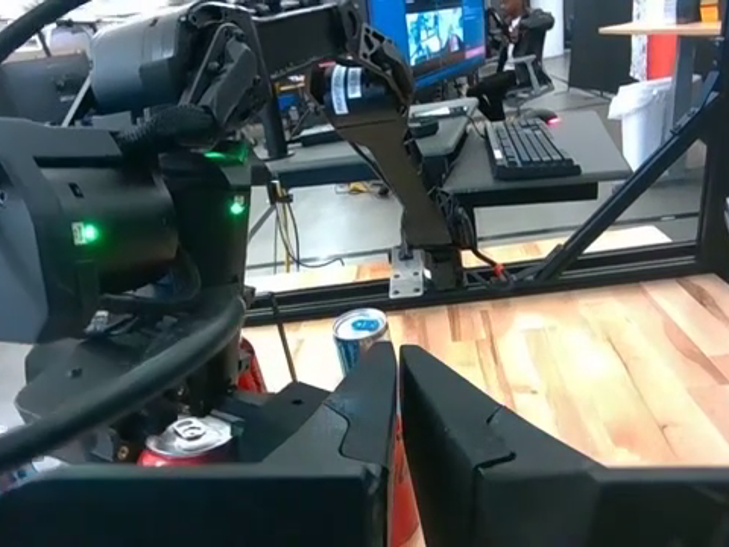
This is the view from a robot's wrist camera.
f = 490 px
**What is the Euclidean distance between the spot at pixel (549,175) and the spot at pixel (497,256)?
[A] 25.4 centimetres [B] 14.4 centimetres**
[A]

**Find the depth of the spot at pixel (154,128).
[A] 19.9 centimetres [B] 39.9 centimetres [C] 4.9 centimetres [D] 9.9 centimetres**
[A]

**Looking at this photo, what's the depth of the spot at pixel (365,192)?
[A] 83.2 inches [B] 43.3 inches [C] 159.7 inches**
[C]

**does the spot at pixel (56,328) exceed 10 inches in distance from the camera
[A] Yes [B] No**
[B]

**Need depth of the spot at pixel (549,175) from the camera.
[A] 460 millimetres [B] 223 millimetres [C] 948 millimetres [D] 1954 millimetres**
[C]

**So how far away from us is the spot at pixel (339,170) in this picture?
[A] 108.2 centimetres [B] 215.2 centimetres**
[A]

